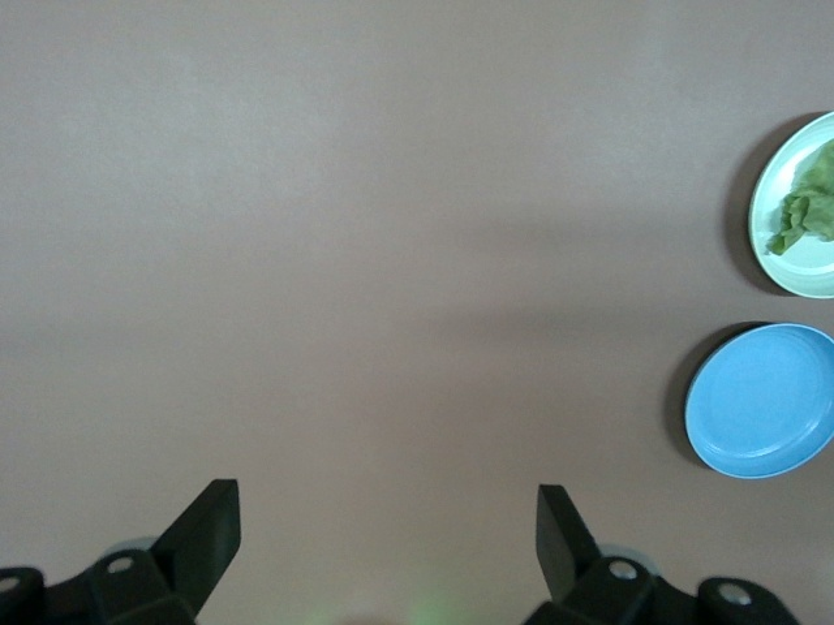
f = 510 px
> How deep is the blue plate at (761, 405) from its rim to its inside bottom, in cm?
1.3 cm
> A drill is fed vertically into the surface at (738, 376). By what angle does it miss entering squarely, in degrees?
1°
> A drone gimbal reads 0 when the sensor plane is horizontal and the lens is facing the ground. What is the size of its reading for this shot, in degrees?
15°
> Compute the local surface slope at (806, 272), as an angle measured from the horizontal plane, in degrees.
18°
